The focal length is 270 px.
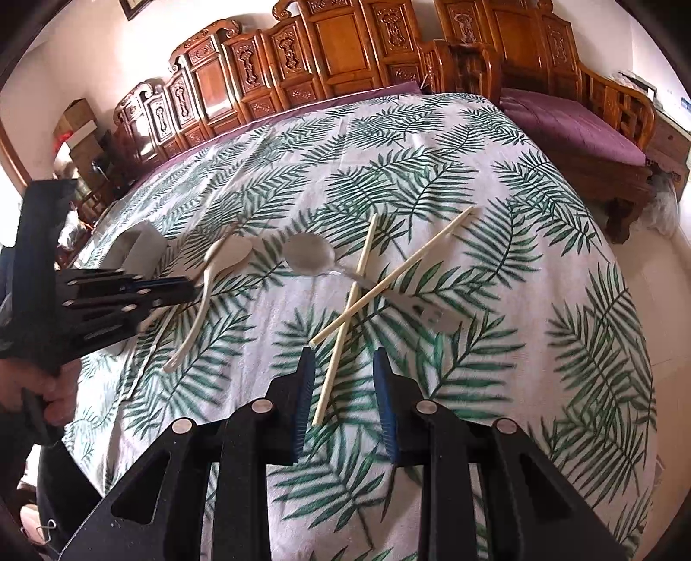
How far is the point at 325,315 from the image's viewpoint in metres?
0.204

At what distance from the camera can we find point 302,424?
0.077 m

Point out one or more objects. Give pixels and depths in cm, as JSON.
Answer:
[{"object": "metal spoon", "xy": [311, 255], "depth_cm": 23.2}]

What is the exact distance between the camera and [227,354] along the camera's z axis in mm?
206

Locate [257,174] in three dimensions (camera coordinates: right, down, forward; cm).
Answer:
(-14.1, -19.1, 38.8)

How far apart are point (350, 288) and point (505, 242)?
0.140 meters

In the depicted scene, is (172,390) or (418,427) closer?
(418,427)

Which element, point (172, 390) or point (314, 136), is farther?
point (314, 136)

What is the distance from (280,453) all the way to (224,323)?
18.8cm

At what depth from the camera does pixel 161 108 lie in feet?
3.456

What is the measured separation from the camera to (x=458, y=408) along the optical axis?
0.140 metres

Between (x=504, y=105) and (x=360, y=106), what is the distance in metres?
0.457

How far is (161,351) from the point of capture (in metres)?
0.228

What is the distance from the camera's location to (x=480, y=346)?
0.158 meters

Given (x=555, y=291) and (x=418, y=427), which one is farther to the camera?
(x=555, y=291)

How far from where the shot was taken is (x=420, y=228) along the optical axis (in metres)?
0.228

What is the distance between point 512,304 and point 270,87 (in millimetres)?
1360

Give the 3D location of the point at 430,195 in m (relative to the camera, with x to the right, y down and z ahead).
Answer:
(0.089, -0.099, 0.251)
